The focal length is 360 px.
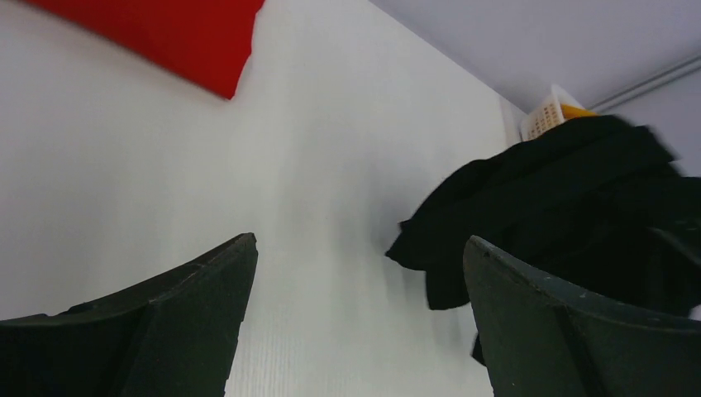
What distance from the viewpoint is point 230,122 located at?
0.356 m

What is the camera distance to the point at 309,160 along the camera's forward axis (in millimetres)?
404

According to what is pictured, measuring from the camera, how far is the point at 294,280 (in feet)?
1.130

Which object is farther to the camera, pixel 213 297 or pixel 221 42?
pixel 221 42

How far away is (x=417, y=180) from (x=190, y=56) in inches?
12.67

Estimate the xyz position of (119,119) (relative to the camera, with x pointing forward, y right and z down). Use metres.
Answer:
(0.293, -0.196, -0.065)

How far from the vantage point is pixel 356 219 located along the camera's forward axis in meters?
0.419

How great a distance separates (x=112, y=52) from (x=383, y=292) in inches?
13.91

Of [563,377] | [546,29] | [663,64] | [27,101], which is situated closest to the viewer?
[563,377]

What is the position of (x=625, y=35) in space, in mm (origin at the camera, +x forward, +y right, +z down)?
(696, 530, -322)

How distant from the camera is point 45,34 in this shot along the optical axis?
0.280 meters

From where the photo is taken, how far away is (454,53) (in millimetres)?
733

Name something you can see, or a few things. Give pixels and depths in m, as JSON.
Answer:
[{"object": "black shirt", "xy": [562, 198], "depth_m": 0.272}]

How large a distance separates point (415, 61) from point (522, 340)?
0.595 metres

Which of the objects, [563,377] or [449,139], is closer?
[563,377]

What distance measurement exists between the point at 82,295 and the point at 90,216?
0.186 ft

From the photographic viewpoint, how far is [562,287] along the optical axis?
0.091 metres

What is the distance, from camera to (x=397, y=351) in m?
0.393
